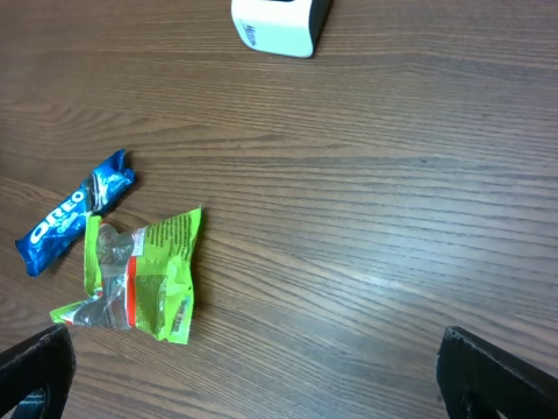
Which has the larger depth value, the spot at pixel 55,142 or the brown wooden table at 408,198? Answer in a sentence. It would be the spot at pixel 55,142.
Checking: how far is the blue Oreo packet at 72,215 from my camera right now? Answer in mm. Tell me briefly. Roughly 447 mm.
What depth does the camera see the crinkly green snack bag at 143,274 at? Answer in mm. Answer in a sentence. The depth is 369 mm.
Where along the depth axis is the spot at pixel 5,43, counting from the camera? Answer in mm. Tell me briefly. Looks like 610 mm.
